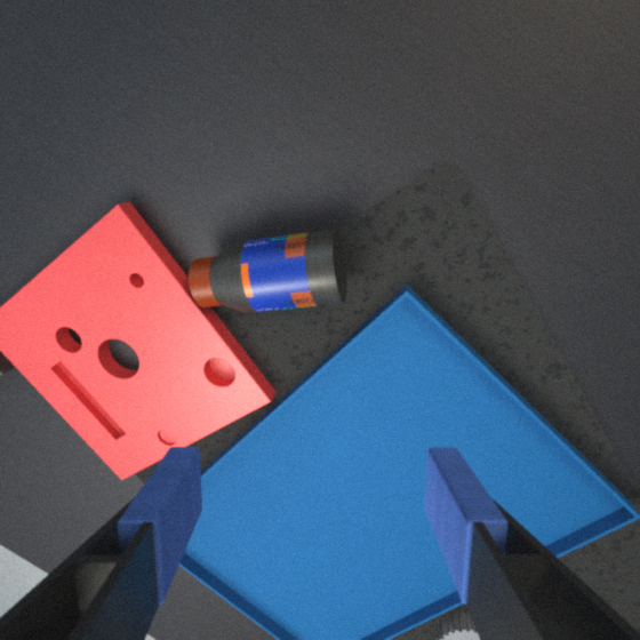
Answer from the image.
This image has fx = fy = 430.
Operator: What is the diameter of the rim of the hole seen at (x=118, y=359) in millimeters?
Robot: 32 mm
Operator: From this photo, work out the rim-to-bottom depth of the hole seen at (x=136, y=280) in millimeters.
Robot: 8 mm
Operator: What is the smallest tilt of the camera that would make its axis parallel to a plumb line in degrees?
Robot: 24°
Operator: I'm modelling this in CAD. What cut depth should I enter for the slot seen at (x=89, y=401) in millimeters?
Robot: 7 mm
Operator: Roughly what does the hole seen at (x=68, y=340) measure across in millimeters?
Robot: 21 mm
